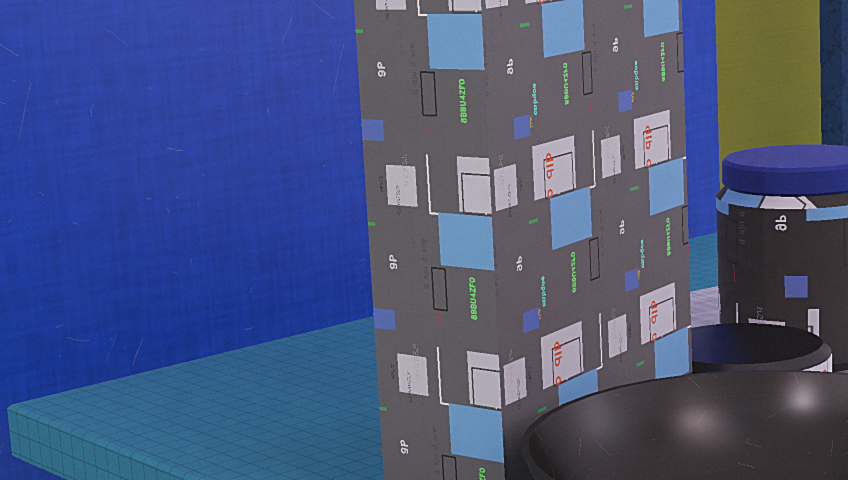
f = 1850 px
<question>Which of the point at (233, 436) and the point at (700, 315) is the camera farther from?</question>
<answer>the point at (700, 315)</answer>
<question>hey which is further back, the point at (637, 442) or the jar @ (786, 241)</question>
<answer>the jar @ (786, 241)</answer>
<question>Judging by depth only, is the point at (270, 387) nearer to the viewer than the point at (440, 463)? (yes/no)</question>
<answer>no</answer>
